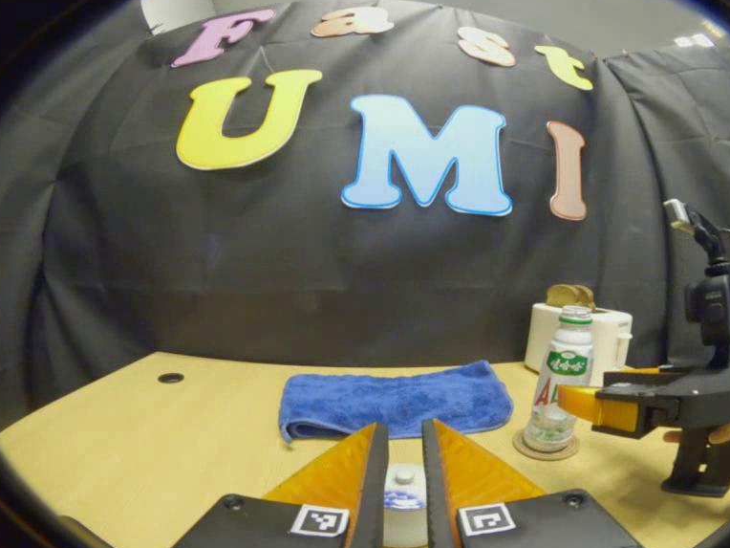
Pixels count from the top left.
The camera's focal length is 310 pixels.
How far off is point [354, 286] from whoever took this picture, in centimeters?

Roughly 66.3cm from the viewpoint.

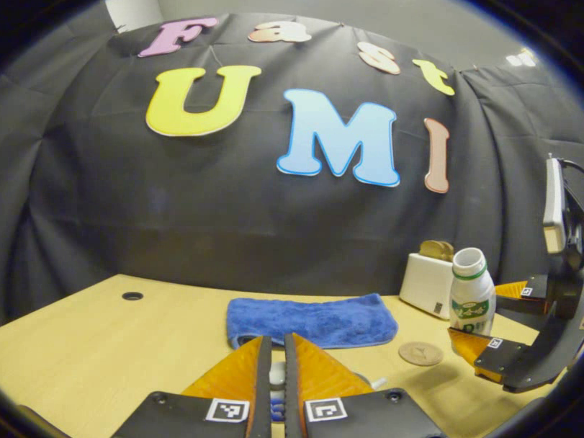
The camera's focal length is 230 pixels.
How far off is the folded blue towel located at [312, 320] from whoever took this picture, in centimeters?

Roughly 42.9cm from the viewpoint.

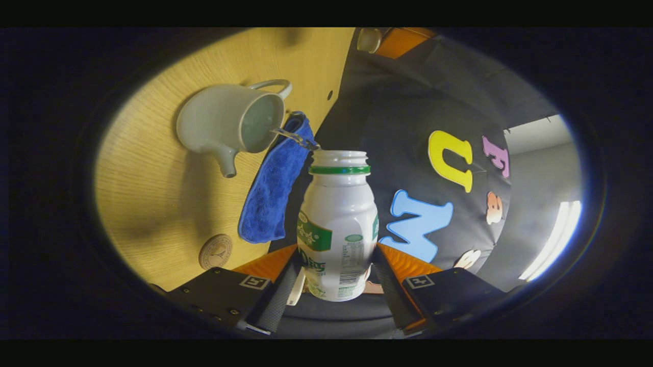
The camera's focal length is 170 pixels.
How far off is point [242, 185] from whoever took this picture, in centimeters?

Roughly 23.4cm from the viewpoint.

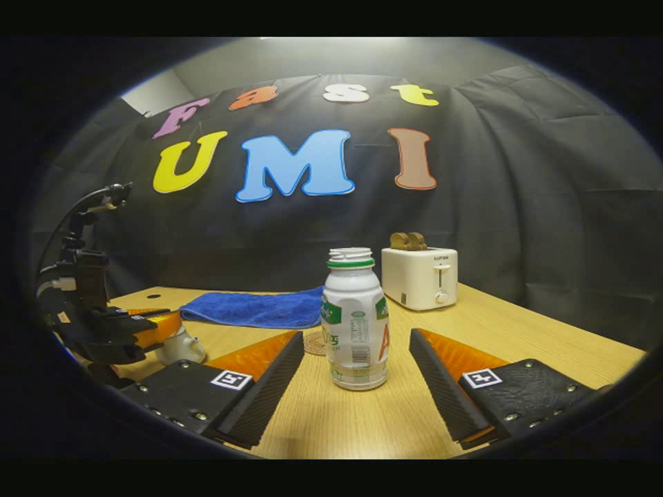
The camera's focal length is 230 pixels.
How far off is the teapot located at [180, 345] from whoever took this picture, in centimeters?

Roughly 19.9cm from the viewpoint.

